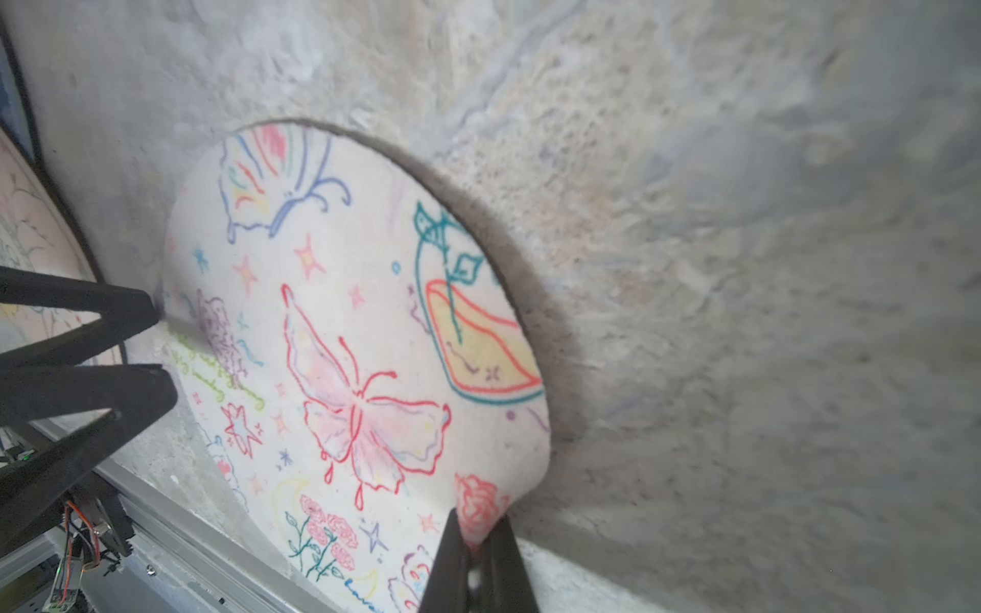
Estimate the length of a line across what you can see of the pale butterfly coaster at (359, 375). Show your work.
Actual span ≈ 13.3 cm
Edge pixels: (181, 189), (496, 519)
Apparent span = √((496 - 181)² + (519 - 189)²) = 456 px
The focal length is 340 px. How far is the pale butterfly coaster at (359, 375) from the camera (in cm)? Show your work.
Depth = focal length × actual span / apparent span = 340 × 13.3 / 456 = 9.9 cm
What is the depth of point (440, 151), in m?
0.070
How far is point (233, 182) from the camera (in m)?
0.098
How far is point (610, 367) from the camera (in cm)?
7.0
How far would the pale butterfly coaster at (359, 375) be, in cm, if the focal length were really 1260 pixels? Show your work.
Depth = focal length × actual span / apparent span = 1260 × 13.3 / 456 = 36.8 cm
